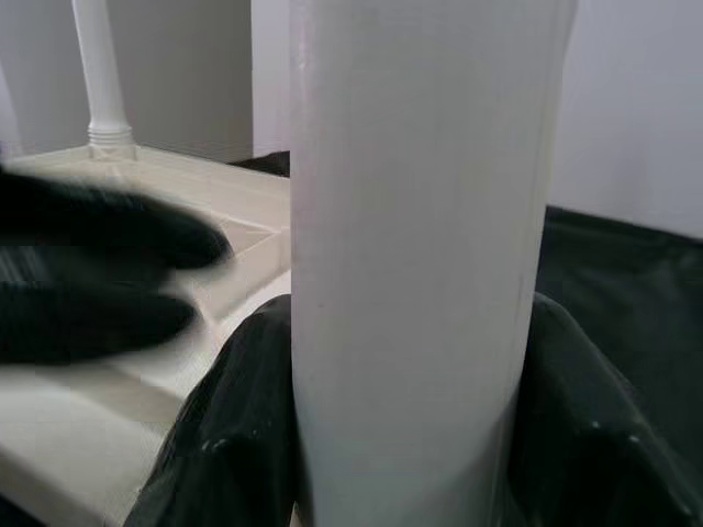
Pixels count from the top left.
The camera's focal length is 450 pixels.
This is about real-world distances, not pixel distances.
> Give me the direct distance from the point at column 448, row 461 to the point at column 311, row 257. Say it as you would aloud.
three centimetres
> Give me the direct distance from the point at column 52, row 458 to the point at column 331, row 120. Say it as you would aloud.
twenty-five centimetres
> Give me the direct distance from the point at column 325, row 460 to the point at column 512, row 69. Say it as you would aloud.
six centimetres
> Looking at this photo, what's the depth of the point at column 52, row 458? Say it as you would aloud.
twenty-two centimetres
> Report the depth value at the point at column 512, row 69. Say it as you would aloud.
five centimetres
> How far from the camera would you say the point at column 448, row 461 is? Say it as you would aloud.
six centimetres
